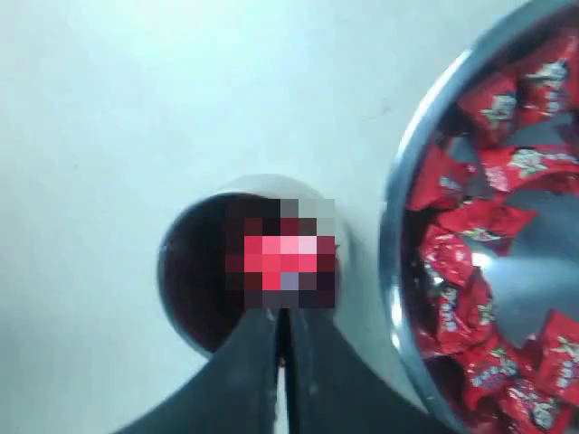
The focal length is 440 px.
The actual distance between the surface at column 422, row 287 and the surface at column 14, row 357 is close to 24.2 cm.
The actual distance between the surface at column 378, row 205 and the surface at column 562, row 336 is close to 10.3 cm.
The actual distance between the surface at column 146, row 42 and the surface at column 406, row 297 is close to 18.7 cm.
The surface at column 146, row 42 appears at a camera distance of 24.2 cm.
Comparing the surface at column 562, row 336 and the surface at column 83, row 331, the smaller distance from the camera belongs to the surface at column 562, row 336.
Of the surface at column 14, row 357 and the surface at column 422, row 287, the one nearer the lens is the surface at column 422, row 287.
Of the surface at column 378, row 205 and the surface at column 406, row 297, the one in front from the camera's view is the surface at column 406, row 297.
